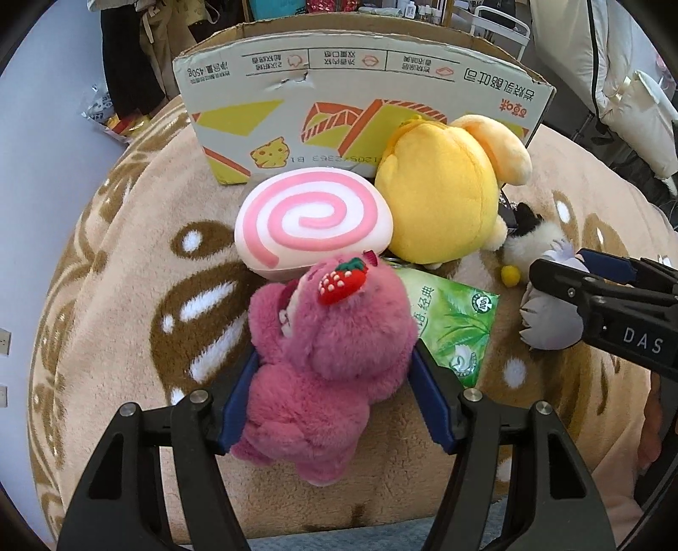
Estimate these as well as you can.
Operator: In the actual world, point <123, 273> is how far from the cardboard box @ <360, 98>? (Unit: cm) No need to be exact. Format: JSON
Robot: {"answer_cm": 22}
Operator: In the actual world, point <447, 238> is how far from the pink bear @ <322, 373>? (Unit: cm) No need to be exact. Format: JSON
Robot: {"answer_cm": 8}
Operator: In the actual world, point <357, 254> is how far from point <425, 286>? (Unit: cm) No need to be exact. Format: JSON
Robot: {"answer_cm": 5}
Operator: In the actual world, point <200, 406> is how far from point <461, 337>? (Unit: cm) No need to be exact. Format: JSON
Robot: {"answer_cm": 12}
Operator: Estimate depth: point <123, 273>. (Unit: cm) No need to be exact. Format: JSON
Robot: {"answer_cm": 17}
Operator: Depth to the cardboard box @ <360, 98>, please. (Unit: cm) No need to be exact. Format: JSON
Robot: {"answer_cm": 13}
